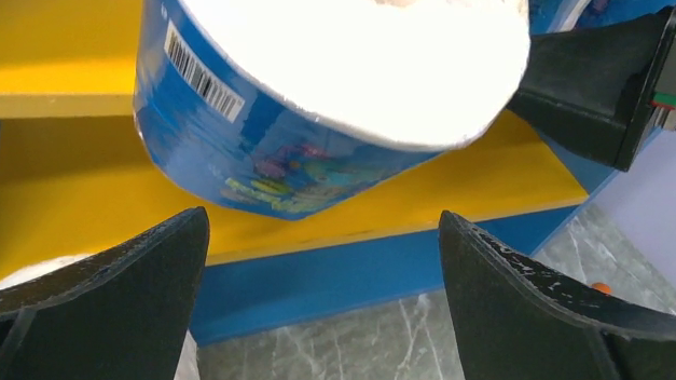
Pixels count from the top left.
Fingertips to the blue-wrapped paper towel roll at (333, 49), what's the distance? I need it in m. Number only. 0.061
